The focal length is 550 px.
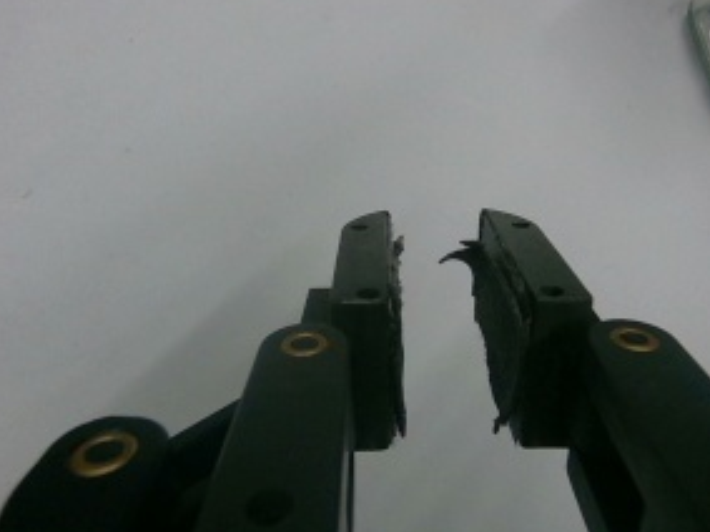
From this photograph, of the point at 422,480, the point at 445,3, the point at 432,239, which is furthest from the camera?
the point at 445,3

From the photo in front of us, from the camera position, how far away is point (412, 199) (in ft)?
0.558

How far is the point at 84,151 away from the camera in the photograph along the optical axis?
16.4 centimetres

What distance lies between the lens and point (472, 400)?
0.150 metres

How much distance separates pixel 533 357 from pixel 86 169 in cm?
13.9

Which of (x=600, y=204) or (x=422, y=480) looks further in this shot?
(x=600, y=204)

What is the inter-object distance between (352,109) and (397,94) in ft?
0.055

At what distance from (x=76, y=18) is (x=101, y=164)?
0.177 ft

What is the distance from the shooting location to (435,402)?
0.149 meters

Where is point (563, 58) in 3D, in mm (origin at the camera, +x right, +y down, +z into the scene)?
(77, -77, 196)

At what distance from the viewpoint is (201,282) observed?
155mm

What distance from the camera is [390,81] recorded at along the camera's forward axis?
7.24 inches

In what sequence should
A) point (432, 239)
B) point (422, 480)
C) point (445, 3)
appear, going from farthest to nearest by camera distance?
point (445, 3) → point (432, 239) → point (422, 480)

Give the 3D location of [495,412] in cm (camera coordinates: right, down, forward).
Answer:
(3.9, 4.1, 15.0)

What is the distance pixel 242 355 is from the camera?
0.149 m

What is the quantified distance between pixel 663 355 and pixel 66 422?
0.135 meters

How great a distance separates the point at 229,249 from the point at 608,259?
4.64 inches

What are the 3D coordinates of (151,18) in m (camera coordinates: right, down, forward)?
(-0.066, -0.081, 0.182)

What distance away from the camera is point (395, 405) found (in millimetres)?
83

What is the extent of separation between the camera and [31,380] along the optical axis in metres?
0.142

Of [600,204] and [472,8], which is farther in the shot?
[472,8]

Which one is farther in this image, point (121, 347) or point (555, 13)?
point (555, 13)
